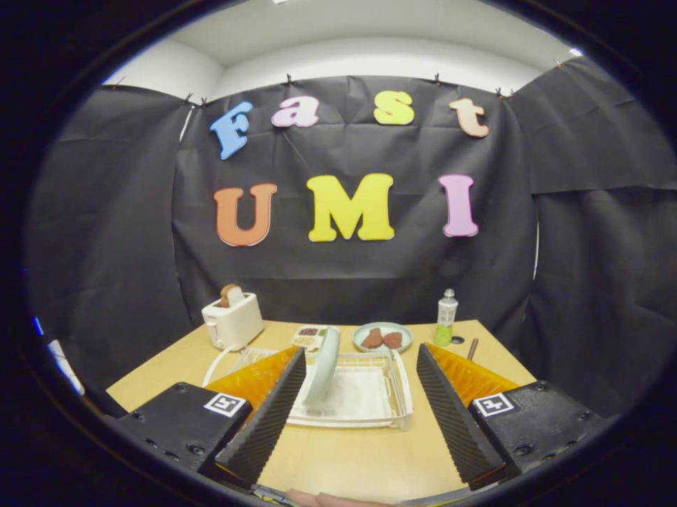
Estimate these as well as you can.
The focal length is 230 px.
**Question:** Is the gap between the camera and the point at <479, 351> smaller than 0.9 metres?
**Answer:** yes

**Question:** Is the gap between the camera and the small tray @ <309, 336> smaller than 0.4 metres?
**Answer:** no

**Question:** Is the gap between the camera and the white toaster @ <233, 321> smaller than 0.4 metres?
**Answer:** no

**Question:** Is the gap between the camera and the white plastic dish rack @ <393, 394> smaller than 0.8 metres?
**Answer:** yes

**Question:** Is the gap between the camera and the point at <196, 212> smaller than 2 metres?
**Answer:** yes

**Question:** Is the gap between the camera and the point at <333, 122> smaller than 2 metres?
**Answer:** yes

